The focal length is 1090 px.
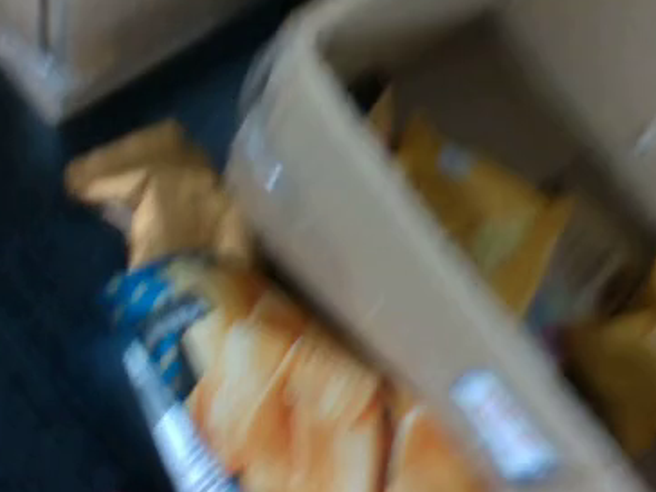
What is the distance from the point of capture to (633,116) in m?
0.506

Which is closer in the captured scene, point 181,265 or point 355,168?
point 355,168

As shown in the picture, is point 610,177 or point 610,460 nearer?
point 610,460

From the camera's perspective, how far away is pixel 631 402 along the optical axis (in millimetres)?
505

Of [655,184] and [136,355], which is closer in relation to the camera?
[136,355]

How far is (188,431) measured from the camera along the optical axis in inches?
16.01

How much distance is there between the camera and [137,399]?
466 millimetres

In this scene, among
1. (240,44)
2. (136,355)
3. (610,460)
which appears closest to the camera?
(610,460)

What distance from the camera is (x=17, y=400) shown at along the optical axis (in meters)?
0.453

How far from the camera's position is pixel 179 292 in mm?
419

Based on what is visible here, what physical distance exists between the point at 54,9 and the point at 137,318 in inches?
4.54

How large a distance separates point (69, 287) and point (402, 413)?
6.00 inches

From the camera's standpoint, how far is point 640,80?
19.21 inches

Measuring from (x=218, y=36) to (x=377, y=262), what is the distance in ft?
0.621

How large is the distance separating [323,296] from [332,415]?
52 millimetres

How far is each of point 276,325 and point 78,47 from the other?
122mm

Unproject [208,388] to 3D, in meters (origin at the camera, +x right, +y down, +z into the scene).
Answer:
(-0.043, 0.052, 0.401)

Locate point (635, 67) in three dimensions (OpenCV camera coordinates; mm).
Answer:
(138, -80, 485)

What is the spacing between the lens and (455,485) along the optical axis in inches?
16.28

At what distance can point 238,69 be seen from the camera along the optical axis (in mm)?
509

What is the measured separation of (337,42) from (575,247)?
0.222 m

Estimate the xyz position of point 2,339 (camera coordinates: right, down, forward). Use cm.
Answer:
(-13.1, 3.8, 45.6)

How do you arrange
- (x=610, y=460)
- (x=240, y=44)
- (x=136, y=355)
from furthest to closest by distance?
(x=240, y=44) > (x=136, y=355) > (x=610, y=460)
